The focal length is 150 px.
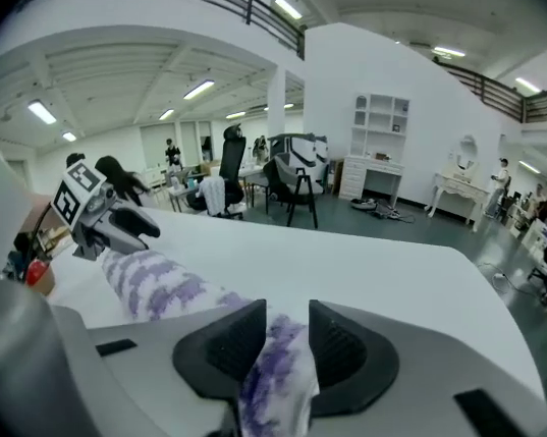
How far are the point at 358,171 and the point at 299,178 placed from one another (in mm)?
1508

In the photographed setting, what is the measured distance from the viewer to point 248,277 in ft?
0.754

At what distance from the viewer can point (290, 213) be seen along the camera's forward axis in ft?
5.659

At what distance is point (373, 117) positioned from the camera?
7.073 ft

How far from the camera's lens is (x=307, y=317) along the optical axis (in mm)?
164

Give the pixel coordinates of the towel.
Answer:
(271, 395)

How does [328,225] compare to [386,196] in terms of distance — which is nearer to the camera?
[328,225]

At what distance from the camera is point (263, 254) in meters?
0.280

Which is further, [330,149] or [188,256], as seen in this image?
[330,149]

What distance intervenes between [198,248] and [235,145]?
1.530 m

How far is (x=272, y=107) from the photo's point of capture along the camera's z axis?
2.560 metres

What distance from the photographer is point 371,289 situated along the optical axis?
18.7 centimetres

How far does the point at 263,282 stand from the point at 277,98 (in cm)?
321.5

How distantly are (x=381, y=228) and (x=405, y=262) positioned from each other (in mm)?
1873

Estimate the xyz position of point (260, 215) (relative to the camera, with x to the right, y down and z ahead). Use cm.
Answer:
(-18.7, -4.3, 216.5)

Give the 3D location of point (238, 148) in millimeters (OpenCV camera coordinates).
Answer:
(-365, -727, 1519)

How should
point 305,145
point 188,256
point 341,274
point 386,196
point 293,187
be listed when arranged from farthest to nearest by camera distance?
point 386,196 > point 305,145 > point 293,187 > point 188,256 > point 341,274

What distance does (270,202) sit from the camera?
2.560m
